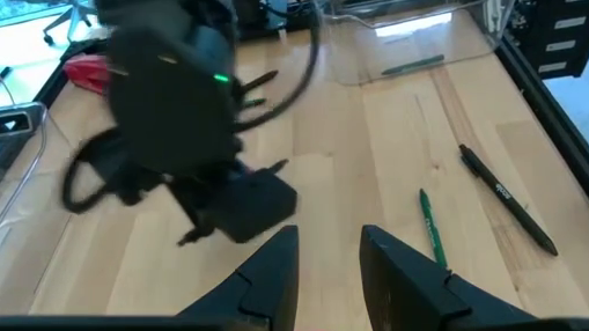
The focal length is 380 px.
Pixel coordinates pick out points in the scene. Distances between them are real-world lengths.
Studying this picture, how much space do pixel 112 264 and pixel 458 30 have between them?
22.75 inches

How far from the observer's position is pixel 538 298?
29.8cm

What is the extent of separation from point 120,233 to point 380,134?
32.9 centimetres

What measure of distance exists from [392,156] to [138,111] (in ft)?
1.013

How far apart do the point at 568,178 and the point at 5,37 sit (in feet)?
13.729

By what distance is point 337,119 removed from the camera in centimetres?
49.4

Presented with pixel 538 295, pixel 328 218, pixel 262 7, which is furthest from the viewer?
pixel 262 7

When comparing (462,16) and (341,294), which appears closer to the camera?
(341,294)

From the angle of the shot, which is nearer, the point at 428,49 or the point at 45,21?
the point at 428,49

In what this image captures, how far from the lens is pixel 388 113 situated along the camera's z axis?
1.591 ft

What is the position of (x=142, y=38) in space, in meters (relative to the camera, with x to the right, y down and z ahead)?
(-0.070, -0.058, 0.175)

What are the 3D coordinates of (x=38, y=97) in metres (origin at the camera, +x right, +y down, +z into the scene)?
(-0.447, -0.118, 0.656)

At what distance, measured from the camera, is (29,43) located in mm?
3116

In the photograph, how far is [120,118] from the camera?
0.194 metres

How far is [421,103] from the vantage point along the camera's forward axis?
487 mm

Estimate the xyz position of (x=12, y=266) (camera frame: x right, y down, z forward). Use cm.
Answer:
(-32.7, 11.7, 42.4)

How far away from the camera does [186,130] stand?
202 mm

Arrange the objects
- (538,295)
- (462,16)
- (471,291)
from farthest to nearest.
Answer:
1. (462,16)
2. (538,295)
3. (471,291)

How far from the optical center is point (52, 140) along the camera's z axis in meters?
0.586

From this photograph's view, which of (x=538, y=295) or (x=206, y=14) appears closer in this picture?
(x=206, y=14)

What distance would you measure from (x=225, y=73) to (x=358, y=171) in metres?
0.262

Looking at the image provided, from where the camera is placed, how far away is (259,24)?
676 millimetres

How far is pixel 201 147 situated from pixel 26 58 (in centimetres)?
350.1
